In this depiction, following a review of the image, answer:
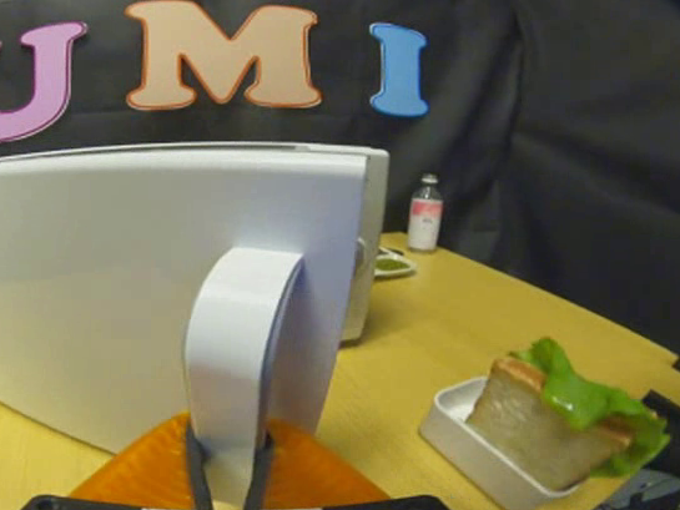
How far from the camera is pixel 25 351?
153 millimetres

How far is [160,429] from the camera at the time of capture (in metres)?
0.11

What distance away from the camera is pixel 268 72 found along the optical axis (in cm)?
64.9

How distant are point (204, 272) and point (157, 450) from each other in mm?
65

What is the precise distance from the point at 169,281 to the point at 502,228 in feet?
3.05

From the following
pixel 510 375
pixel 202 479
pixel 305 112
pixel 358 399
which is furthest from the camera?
pixel 305 112

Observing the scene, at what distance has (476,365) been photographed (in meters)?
0.38

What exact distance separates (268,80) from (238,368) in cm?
69.3

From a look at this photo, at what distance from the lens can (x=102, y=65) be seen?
1.695ft

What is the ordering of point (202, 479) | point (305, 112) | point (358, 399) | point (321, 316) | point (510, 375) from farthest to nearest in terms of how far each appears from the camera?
1. point (305, 112)
2. point (358, 399)
3. point (510, 375)
4. point (321, 316)
5. point (202, 479)

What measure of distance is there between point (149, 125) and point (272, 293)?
0.64 m

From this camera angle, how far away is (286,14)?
62.3cm

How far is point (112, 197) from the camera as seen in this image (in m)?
0.11

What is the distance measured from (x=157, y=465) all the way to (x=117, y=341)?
0.07 metres

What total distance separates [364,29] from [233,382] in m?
0.81

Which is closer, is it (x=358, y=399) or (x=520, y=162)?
(x=358, y=399)

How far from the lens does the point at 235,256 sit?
0.11m

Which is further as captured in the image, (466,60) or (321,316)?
(466,60)

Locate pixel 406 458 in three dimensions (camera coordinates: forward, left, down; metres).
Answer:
(0.246, -0.056, 0.158)

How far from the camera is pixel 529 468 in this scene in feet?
0.63

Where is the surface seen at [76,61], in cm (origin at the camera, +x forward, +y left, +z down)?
(48.9, 40.8, -39.0)

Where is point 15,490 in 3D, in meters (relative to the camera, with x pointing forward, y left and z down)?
(0.143, 0.190, 0.171)
